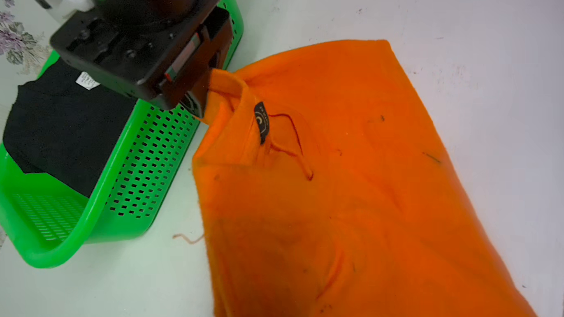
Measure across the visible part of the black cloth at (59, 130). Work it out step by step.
Physical span ≈ 12.2 cm
Edge pixels: (39, 172), (81, 86)
Apparent span = √((81 − 39)² + (172 − 86)²) = 96 px
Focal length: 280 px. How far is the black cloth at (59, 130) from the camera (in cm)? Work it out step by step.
Distance from the camera = focal length × physical span ÷ apparent span = 280 × 12.2 ÷ 96 = 35.6 cm
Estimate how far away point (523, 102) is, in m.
0.203
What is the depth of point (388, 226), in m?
0.186
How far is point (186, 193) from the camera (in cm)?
32.6
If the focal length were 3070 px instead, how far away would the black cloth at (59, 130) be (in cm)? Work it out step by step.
Distance from the camera = focal length × physical span ÷ apparent span = 3070 × 12.2 ÷ 96 = 390.1 cm
